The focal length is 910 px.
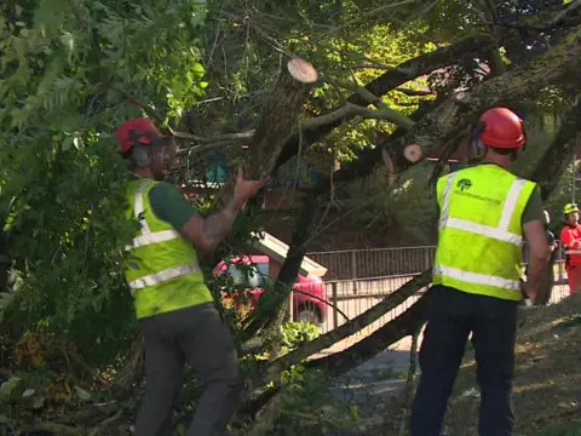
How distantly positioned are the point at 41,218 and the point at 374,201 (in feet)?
12.5

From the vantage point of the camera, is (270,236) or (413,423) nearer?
(413,423)

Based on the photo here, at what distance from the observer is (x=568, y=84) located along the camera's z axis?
7964mm

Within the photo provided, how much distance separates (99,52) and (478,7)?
466 centimetres

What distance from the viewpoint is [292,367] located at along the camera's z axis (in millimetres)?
5806

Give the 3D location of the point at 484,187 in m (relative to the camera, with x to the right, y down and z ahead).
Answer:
(0.94, -0.15, 4.42)

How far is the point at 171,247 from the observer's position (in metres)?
4.26

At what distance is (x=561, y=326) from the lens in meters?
10.8

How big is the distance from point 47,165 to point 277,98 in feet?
3.87

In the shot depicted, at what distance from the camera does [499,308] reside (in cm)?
442

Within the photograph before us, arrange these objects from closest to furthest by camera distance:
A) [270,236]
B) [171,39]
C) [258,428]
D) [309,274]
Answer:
[171,39]
[258,428]
[270,236]
[309,274]

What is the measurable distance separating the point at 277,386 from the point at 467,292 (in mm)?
1753

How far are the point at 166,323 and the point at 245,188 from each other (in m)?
0.76

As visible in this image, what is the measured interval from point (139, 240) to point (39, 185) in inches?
21.0

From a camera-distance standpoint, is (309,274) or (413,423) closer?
(413,423)

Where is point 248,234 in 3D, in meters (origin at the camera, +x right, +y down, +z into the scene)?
(-0.28, 0.11, 6.05)

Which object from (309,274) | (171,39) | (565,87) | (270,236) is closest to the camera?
(171,39)

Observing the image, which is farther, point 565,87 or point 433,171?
point 565,87

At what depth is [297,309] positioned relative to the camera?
377 inches

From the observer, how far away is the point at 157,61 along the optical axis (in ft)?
13.9

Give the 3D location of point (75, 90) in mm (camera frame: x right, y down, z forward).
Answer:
(-926, -550, 3898)

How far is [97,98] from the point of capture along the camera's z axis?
4.49 metres

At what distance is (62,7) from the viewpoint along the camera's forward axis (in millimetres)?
3755
